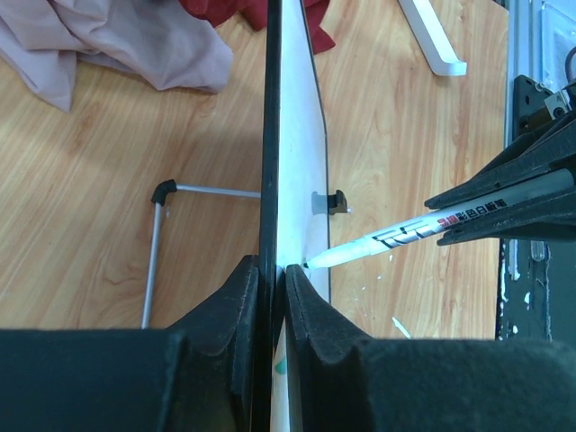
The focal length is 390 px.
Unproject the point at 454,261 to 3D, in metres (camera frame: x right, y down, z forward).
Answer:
(0.177, 0.048, 0.420)

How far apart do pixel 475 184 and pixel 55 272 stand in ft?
0.905

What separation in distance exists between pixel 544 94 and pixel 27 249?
0.666 meters

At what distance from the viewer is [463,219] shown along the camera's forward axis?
0.560ft

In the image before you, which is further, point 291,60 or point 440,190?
point 440,190

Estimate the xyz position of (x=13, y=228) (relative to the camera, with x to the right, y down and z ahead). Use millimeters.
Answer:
(-200, 9, 272)

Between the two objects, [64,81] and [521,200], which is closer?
[521,200]

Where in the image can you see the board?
(301, 135)

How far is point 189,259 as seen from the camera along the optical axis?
1.030ft

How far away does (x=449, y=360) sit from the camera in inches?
1.32

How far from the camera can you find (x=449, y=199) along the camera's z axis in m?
0.172

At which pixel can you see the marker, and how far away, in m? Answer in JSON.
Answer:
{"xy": [425, 232], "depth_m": 0.174}

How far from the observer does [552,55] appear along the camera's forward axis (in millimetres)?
632

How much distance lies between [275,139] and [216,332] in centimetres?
8.4

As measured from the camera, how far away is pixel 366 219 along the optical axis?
39.4cm

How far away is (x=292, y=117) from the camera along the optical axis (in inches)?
6.92

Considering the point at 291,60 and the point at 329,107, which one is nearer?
the point at 291,60

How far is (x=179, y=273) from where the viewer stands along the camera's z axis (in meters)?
0.308

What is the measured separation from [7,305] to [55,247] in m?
0.049
